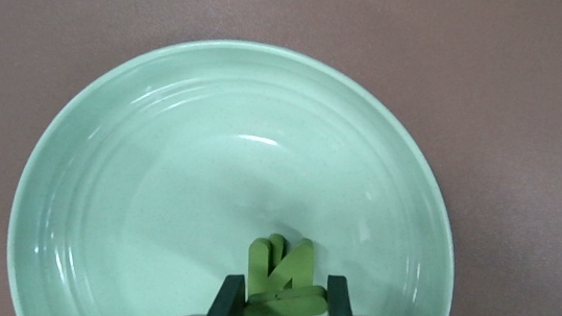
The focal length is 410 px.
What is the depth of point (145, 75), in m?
0.179
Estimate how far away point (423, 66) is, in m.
0.194
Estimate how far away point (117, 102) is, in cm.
18.5
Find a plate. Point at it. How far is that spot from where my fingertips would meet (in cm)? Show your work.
Where the fingertips would meet: pixel (284, 313), depth ~ 16.4 cm
Plate: pixel (203, 148), depth ~ 19.8 cm
Ahead = object depth - fingertip depth = 19.8 - 16.4 = 3.4 cm
Right of the fingertips ~ -4.2 cm
Down from the fingertips ~ -6.8 cm
Straight-line distance = sqrt(ahead**2 + right**2 + down**2) = sqrt(3.4**2 + (-4.2)**2 + (-6.8)**2) = 8.7 cm
